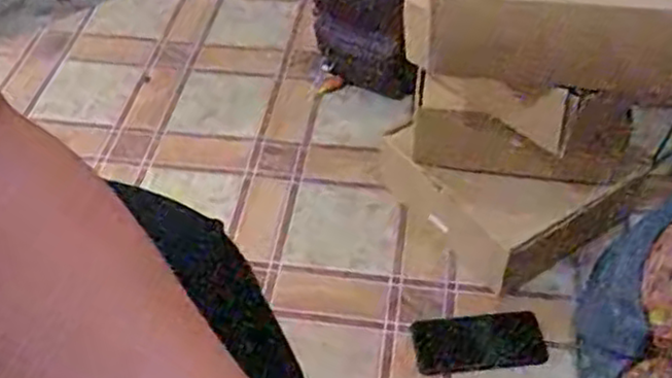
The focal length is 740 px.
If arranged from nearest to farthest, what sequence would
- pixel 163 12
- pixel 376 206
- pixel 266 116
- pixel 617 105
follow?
pixel 617 105, pixel 376 206, pixel 266 116, pixel 163 12

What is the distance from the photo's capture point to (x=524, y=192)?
96.6 cm

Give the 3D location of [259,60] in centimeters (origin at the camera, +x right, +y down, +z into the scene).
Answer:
(-14.5, -24.6, 140.4)

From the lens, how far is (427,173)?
1.028 m

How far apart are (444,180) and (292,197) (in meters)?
0.243

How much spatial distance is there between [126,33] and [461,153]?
2.529 feet

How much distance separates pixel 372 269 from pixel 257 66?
21.31 inches

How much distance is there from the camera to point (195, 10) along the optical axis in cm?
157.2

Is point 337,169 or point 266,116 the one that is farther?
point 266,116

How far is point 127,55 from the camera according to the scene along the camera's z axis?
1393 millimetres

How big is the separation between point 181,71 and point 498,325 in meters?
0.754

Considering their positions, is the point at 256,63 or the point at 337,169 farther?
the point at 256,63

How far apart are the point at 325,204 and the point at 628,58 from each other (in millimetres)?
491

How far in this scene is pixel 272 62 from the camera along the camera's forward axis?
1.388 m

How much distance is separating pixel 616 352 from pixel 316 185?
50.2 centimetres

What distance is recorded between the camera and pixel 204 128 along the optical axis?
129.5 centimetres

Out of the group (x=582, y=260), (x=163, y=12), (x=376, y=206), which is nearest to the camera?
(x=582, y=260)

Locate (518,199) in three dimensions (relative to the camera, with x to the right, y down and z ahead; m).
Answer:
(0.242, 0.014, 0.979)

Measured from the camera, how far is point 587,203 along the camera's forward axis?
3.086ft

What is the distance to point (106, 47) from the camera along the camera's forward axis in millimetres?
1413

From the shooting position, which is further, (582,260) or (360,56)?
(360,56)

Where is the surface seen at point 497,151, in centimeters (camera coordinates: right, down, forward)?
(20.7, -4.7, 94.4)

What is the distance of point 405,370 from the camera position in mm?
888
